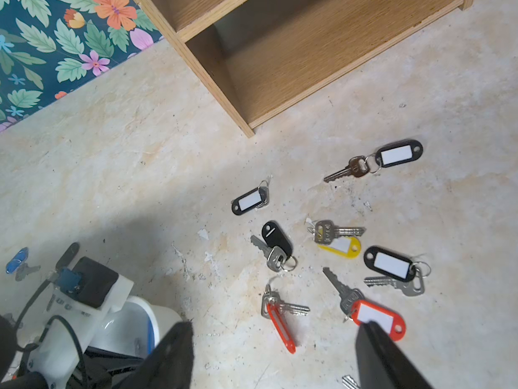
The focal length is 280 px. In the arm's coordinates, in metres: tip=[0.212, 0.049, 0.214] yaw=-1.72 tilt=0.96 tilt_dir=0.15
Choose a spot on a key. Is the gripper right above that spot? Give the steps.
Key: at (356, 169)
Where the gripper would land: (351, 326)
Error right in the image ≈ 0.023 m
Error up in the image ≈ 0.151 m
Image right, in the arm's axes = (cos(yaw), sin(yaw)) = (cos(-1.72), sin(-1.72)) = (-0.149, -0.989)
Image up, in the arm's axes = (-sin(yaw), cos(yaw)) = (0.989, -0.149)
Move = error right × image right + error up × image up = 0.023 × (-0.149, -0.989) + 0.151 × (0.989, -0.149) = (0.146, -0.045) m
Goal = tip + move = (0.212, 0.049) + (0.146, -0.045) = (0.358, 0.004) m
Distance to move = √(0.146² + (-0.045)²) = 0.153 m
Lined up (within 0.02 m)? 0.153 ≥ 0.02, so no
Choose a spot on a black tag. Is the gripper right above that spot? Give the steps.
Black tag: at (386, 262)
Where the gripper would land: (351, 326)
Error right in the image ≈ 0.040 m
Error up in the image ≈ 0.052 m
Image right, in the arm's axes = (cos(yaw), sin(yaw)) = (cos(-1.72), sin(-1.72)) = (-0.149, -0.989)
Image up, in the arm's axes = (-sin(yaw), cos(yaw)) = (0.989, -0.149)
Move = error right × image right + error up × image up = 0.040 × (-0.149, -0.989) + 0.052 × (0.989, -0.149) = (0.045, -0.047) m
Goal = tip + move = (0.212, 0.049) + (0.045, -0.047) = (0.257, 0.002) m
Distance to move = √(0.045² + (-0.047)²) = 0.065 m
Lined up (within 0.02 m)? 0.065 ≥ 0.02, so no
